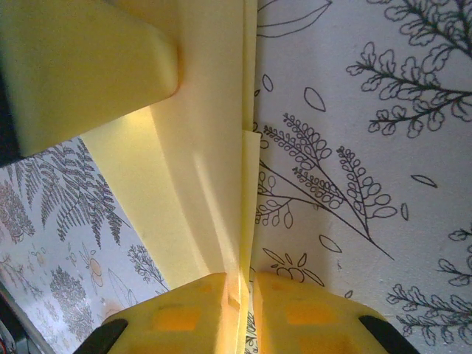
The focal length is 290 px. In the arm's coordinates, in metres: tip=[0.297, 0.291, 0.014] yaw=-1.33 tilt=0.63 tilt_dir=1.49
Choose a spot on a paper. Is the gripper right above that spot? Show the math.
Paper: at (199, 184)
Going straight down, the gripper lands at: (241, 286)
Gap right in the image ≈ -0.015 m
Gap up in the image ≈ 0.032 m
Image right, in the arm's axes = (cos(yaw), sin(yaw)) = (cos(-1.33), sin(-1.33)) = (0.238, -0.971)
Image up, in the arm's axes = (-sin(yaw), cos(yaw)) = (0.971, 0.238)
Move = gap right · image right + gap up · image up = -0.015 · (0.238, -0.971) + 0.032 · (0.971, 0.238) = (0.028, 0.022) m
New position = tip + move = (0.297, 0.291) + (0.028, 0.022) = (0.325, 0.313) m
Length of the move = √(0.028² + 0.022²) = 0.036 m
Lined up (within 0.02 m)? 0.036 ≥ 0.02, so no
